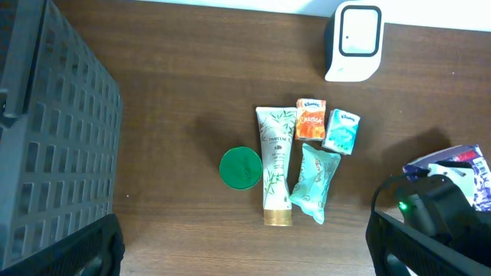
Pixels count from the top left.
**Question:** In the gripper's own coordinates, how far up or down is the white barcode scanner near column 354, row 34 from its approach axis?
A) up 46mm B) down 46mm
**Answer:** A)

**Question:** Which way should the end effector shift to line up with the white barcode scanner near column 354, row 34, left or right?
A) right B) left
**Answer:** A)

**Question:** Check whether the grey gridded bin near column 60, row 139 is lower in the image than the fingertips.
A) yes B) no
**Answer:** B)

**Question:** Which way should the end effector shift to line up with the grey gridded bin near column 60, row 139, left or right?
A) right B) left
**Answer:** B)

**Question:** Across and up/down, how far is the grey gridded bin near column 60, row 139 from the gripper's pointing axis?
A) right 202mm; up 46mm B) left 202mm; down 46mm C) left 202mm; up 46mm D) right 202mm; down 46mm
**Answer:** B)

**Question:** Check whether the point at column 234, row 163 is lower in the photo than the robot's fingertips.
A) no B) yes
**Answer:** A)

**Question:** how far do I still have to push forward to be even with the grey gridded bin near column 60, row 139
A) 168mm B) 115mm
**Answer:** A)

